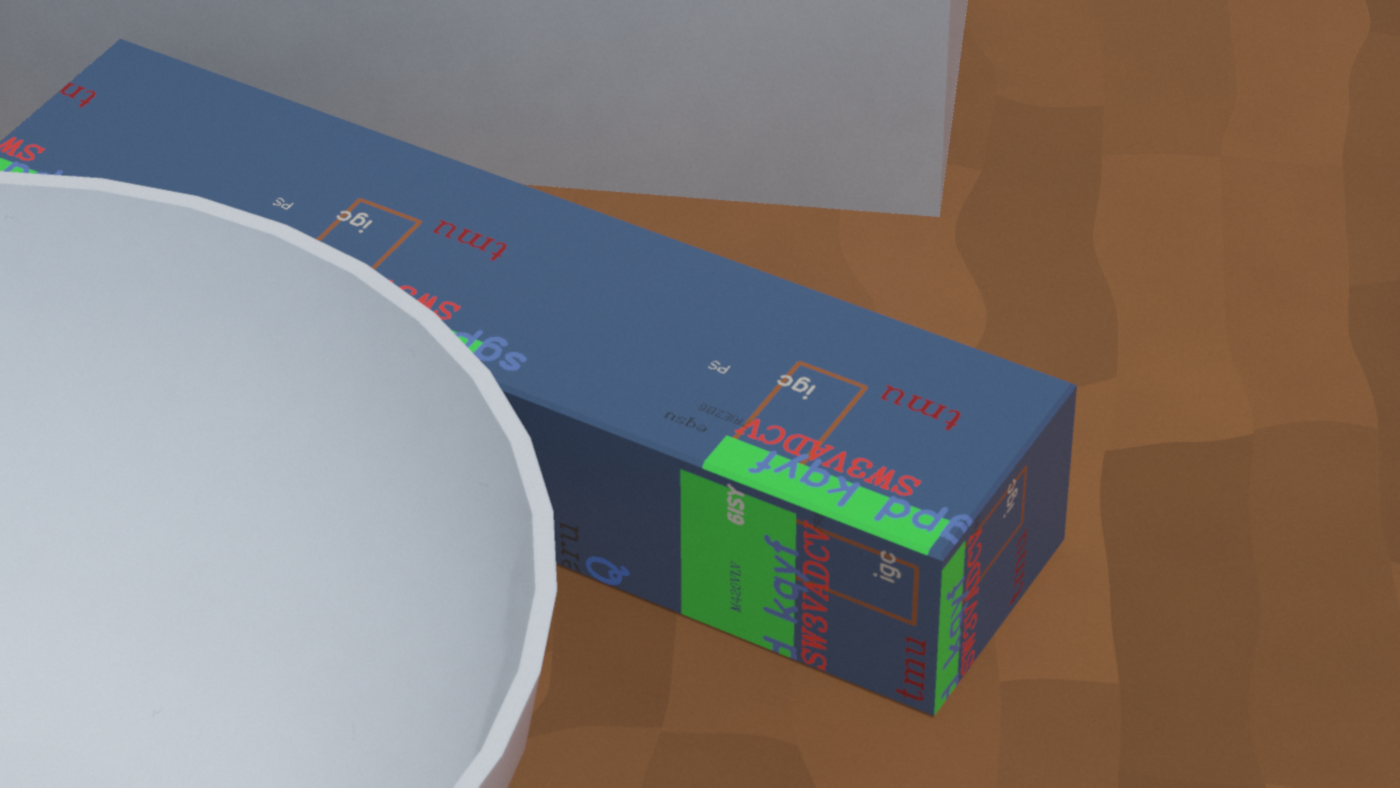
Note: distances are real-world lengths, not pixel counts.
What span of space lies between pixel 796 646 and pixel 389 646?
7.5 centimetres

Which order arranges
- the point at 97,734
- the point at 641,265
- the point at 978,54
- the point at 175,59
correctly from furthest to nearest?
1. the point at 978,54
2. the point at 175,59
3. the point at 641,265
4. the point at 97,734

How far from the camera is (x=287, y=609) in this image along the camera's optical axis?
0.622 meters

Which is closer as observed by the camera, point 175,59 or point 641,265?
point 641,265

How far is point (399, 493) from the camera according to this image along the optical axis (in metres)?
0.607

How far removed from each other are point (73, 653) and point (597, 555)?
0.294 feet

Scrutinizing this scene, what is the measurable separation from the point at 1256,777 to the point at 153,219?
199 millimetres

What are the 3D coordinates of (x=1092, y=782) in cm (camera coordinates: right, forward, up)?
(6.4, 62.6, -6.3)

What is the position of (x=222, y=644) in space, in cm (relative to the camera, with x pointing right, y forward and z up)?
(-7.8, 62.7, -4.1)

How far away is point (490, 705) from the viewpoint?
572 mm

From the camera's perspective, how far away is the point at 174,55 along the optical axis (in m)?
0.734

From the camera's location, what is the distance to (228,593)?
62.8 cm

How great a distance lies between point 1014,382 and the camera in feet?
2.112

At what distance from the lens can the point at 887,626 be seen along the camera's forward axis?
629 millimetres

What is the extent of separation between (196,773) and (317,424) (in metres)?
0.059

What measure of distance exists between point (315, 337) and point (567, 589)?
0.241ft

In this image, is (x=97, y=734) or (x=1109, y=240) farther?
(x=1109, y=240)

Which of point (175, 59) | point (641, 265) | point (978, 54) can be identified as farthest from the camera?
point (978, 54)

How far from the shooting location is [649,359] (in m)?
0.648

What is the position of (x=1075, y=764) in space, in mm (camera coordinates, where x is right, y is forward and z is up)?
(61, 629, -60)

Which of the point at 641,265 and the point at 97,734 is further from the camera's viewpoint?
the point at 641,265

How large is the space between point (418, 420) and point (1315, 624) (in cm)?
16.0

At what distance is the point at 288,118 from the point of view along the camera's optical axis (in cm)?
69.9
